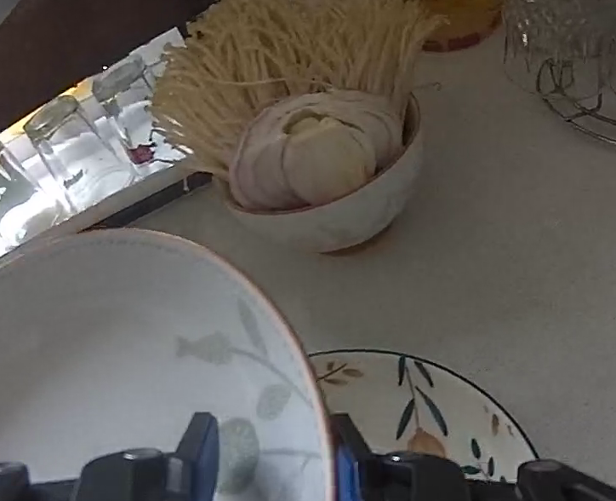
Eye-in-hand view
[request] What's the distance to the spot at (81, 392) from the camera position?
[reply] 18 cm
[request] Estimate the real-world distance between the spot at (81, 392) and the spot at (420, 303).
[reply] 19 cm
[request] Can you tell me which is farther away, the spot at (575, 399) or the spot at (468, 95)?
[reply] the spot at (468, 95)
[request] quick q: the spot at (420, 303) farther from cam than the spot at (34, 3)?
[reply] no
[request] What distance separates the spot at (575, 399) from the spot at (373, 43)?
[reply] 21 cm
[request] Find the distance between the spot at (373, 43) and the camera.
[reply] 33 cm
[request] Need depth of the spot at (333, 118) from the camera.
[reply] 28 cm
